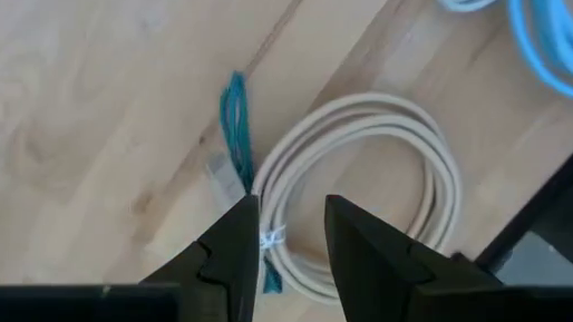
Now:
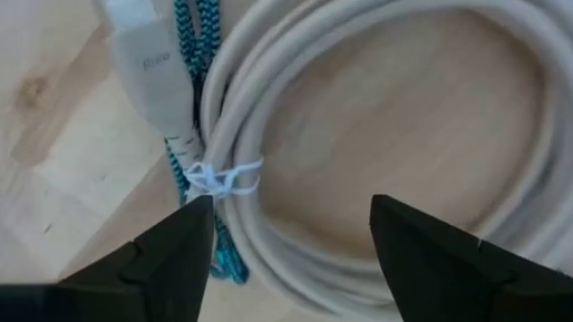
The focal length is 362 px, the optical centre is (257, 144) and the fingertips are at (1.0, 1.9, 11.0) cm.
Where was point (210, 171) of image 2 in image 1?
[259, 233]
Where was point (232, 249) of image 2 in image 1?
[274, 274]
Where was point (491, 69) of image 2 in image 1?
[397, 163]
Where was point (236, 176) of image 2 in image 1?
[276, 234]
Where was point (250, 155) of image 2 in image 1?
[281, 221]
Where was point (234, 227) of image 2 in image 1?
[276, 262]
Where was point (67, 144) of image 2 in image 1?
[166, 228]
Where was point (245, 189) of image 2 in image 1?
[280, 240]
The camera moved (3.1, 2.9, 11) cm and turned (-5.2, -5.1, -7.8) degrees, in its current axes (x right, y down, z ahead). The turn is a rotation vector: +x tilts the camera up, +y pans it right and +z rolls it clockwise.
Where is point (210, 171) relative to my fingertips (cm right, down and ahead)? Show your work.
Same point in image 1: (259, 233)
Lens distortion: small
With the camera's turn undone = (259, 233) rotated by (5.2, 5.1, 7.8) degrees = (281, 201)
Shift in x = 281 − 210 = 71 px
Pixels from centre = 281 − 257 = 24 px
Depth = (focal length × move right − pixels from centre × move ahead) ÷ shift = (362 × 3.1 − 24 × 11) ÷ 71 = (1122.2 − 264) ÷ 71 = 858.2 ÷ 71 = 12.1 cm
Right of the camera = (x − centre x) × depth ÷ focal length = (210 − 257) × 12.1 ÷ 362 = -1.6 cm
Down from the camera = (y − centre y) × depth ÷ focal length = (171 − 144) × 12.1 ÷ 362 = 0.9 cm
From the fingertips = (right, down, depth) − fingertips = (-1.6, 0.9, 12.1) − (1.0, 1.9, 11.0) = (-2.6, -1.0, 1.1) cm
Between the fingers? maybe
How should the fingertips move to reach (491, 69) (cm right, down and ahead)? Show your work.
Same point in image 1: (397, 163)
Lens distortion: small
With the camera's turn undone = (397, 163) rotated by (5.2, 5.1, 7.8) degrees = (433, 152)
Shift in y = 152 − 69 = 83 px
Pixels from centre = 152 − 144 = 8 px
Depth = (focal length × move down − pixels from centre × move ahead) ÷ shift = (362 × 2.9 − 8 × 11) ÷ 83 = (1049.8 − 88) ÷ 83 = 961.8 ÷ 83 = 11.6 cm
Right of the camera = (x − centre x) × depth ÷ focal length = (491 − 257) × 11.6 ÷ 362 = 7.5 cm
Down from the camera = (y − centre y) × depth ÷ focal length = (69 − 144) × 11.6 ÷ 362 = -2.4 cm
From the fingertips = (right, down, depth) − fingertips = (7.5, -2.4, 11.6) − (1.0, 1.9, 11.0) = (6.5, -4.3, 0.6) cm
Between the fingers? no
